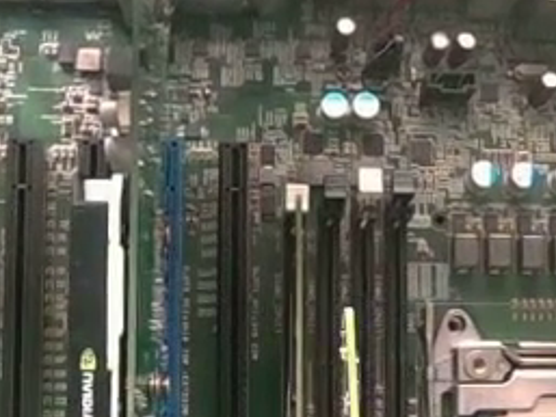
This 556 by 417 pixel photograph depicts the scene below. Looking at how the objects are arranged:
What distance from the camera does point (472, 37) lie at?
267 mm

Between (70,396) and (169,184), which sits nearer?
(70,396)

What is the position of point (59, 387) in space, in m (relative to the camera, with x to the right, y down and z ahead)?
(-0.064, 0.052, 0.248)

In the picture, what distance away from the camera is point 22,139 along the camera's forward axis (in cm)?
25.6

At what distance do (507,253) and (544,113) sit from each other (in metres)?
0.049

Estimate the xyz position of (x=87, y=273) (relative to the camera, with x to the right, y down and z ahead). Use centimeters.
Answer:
(-4.1, 1.4, 18.8)

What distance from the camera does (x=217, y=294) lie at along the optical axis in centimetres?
25.3

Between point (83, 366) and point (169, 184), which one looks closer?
point (83, 366)

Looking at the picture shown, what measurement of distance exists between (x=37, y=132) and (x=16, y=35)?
1.22 inches

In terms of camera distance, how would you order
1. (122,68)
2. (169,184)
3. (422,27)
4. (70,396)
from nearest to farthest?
1. (70,396)
2. (122,68)
3. (169,184)
4. (422,27)

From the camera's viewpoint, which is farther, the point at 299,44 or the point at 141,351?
the point at 299,44

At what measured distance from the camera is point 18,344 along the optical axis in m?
0.247

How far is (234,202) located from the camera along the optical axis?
255mm

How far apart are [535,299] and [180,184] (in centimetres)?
11.4

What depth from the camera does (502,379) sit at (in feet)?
0.823

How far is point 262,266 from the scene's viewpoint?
25.9 cm

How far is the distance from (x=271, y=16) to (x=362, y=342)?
0.105 m

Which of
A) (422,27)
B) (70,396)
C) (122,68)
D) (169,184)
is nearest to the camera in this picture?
(70,396)

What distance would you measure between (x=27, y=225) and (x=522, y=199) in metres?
0.149

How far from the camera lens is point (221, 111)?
0.887ft

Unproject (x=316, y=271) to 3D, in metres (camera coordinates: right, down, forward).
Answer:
(0.012, 0.019, 0.255)

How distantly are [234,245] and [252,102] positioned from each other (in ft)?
0.153

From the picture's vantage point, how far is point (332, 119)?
0.872ft
